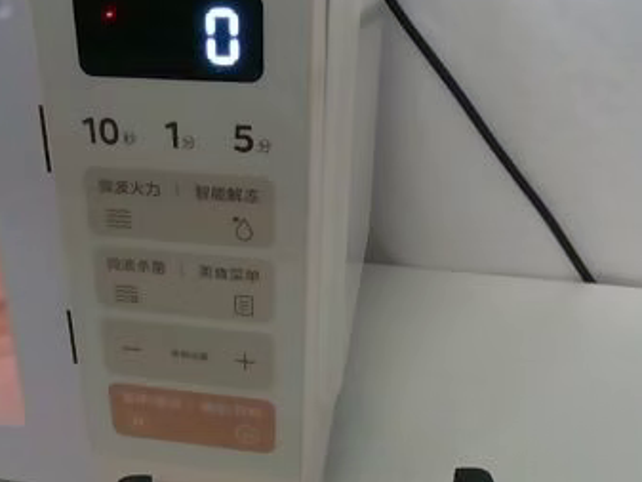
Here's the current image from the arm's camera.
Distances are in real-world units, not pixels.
Determine the distance from the spot at pixel column 206, row 39 to the spot at pixel column 461, row 281. Answer in a sentence.
Between the spot at pixel column 206, row 39 and the spot at pixel column 461, row 281, the distance is 37.3 cm.
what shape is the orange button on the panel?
It's a wide rectangle with rounded corners.
I'm wondering how far the spot at pixel column 549, row 441 is from the display at column 170, row 35. Answer in a sentence.
Measured in 3D, the distance from the display at column 170, row 35 to the spot at pixel column 549, row 441 is 29.4 cm.
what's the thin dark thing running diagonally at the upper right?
a black cable
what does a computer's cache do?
It keeps recently or frequently used data close at hand so it can be fetched faster.
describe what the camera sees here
A close view of a white microwave's control panel with Chinese labels and a lit digital readout, sitting on a white surface with a black cable against the wall behind it.
